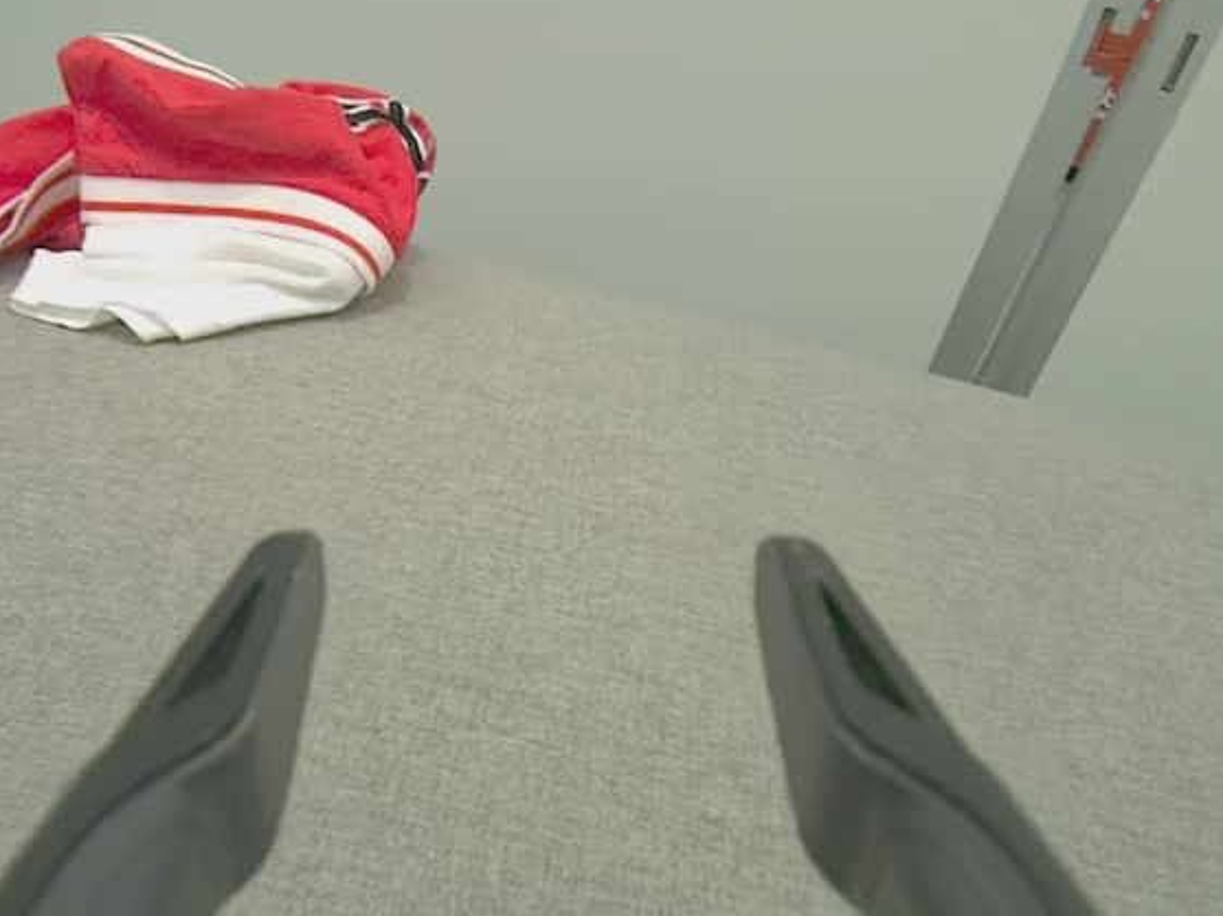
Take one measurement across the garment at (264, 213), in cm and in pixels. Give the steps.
Actual size ~ 12.4 cm
Edge pixels: (78, 176), (407, 242)
Size in the image = sqrt((407 - 78)**2 + (242 - 176)**2) = 336 px
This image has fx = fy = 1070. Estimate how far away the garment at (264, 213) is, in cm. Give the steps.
Distance = focal length * actual size / size in the image = 1070 * 12.4 / 336 = 39.5 cm
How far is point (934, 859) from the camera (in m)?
0.071
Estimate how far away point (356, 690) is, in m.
0.248
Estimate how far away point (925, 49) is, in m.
0.667
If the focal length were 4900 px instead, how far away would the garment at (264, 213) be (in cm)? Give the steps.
Distance = focal length * actual size / size in the image = 4900 * 12.4 / 336 = 180.8 cm
